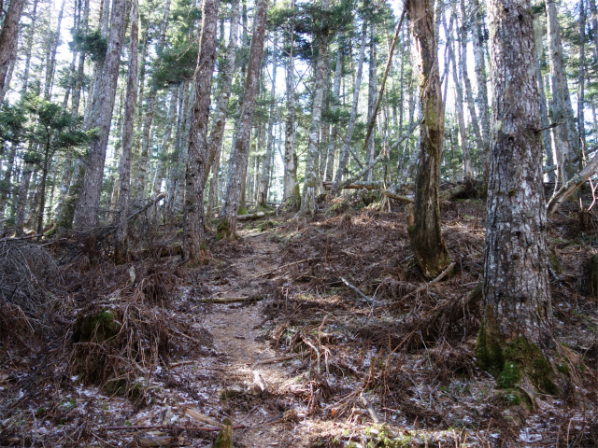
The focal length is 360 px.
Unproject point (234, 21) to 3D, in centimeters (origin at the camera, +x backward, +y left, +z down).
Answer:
(-1399, 250, -795)

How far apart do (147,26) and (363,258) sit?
1886 centimetres

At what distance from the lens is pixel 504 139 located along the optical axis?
3438 mm

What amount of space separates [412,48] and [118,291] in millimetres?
5532

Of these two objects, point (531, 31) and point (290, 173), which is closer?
point (531, 31)

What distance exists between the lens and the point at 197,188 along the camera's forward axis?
8.34 meters

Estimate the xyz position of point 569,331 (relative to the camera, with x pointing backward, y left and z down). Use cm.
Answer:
(-430, -325, 130)

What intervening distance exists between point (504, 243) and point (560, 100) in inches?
470

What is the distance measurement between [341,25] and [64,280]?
580 inches

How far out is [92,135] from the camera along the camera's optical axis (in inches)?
393

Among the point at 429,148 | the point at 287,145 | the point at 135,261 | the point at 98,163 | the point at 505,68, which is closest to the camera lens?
the point at 505,68

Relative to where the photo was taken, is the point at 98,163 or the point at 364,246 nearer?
the point at 364,246

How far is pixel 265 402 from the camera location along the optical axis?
11.0 feet

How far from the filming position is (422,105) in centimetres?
524

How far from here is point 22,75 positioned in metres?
25.3

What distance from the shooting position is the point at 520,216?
3354 mm

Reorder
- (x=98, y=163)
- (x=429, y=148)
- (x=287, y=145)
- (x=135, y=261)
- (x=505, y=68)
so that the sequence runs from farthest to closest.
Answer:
1. (x=287, y=145)
2. (x=98, y=163)
3. (x=135, y=261)
4. (x=429, y=148)
5. (x=505, y=68)

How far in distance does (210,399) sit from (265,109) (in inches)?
858

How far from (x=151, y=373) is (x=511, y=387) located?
3344 mm

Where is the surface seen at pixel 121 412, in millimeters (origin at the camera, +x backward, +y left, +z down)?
(-2945, 1466, 1551)

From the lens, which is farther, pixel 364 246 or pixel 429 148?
pixel 364 246

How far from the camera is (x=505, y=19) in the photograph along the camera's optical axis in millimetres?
3484

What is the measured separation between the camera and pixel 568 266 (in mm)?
6039
